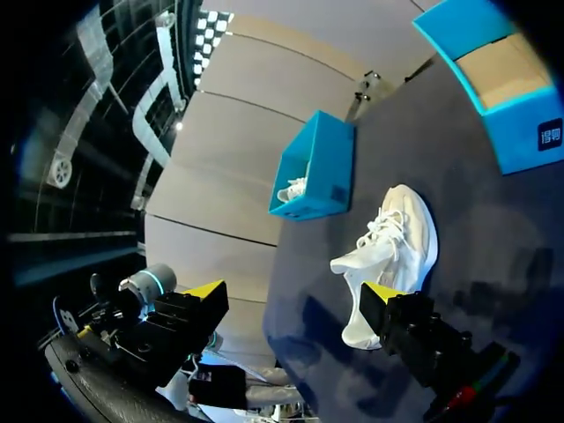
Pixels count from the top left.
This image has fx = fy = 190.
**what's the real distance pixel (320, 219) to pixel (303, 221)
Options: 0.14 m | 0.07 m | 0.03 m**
0.14 m

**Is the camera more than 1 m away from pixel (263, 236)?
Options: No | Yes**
Yes

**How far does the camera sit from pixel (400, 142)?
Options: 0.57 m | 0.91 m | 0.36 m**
0.36 m

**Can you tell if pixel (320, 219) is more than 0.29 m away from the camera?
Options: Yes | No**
Yes

